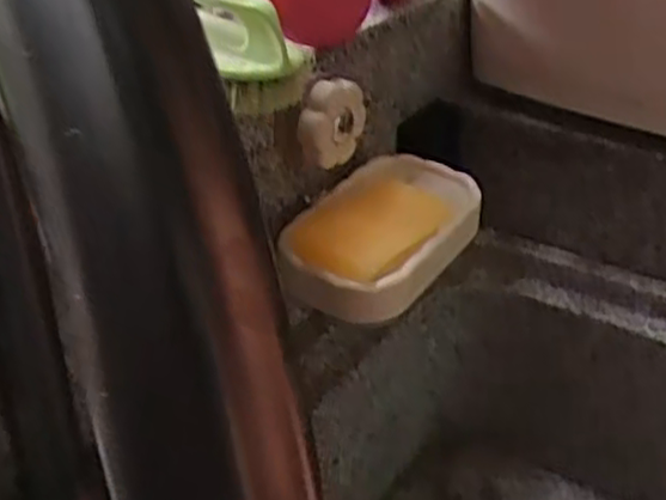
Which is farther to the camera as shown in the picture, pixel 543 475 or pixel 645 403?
pixel 543 475

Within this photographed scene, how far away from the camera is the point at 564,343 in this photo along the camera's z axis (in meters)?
0.686

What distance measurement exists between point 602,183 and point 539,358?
0.515ft

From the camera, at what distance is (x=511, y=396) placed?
0.724 m

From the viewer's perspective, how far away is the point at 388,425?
697 mm

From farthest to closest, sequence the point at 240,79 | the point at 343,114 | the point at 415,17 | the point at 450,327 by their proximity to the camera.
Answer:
the point at 450,327
the point at 415,17
the point at 343,114
the point at 240,79

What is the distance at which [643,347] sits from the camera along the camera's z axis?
646 millimetres

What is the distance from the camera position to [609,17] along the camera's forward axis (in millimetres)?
744

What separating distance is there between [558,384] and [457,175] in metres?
0.230

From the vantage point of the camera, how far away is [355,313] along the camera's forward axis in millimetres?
493

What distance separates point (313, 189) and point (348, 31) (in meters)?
0.102

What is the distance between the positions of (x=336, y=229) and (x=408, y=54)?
0.591ft

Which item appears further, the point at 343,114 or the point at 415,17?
the point at 415,17

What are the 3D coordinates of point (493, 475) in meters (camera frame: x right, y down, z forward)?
(0.140, 0.197, 0.747)

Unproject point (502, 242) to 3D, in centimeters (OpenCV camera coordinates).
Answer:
(14.0, -0.6, 70.4)

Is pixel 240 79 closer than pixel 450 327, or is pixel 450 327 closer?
pixel 240 79

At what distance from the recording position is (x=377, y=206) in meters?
0.528

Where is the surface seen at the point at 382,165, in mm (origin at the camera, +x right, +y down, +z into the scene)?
(33, -56, 574)

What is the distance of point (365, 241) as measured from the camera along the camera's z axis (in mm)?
500

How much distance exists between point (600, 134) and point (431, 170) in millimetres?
151

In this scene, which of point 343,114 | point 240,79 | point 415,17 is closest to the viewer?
point 240,79

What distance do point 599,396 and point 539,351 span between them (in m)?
0.059

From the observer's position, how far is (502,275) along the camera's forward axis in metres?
0.695
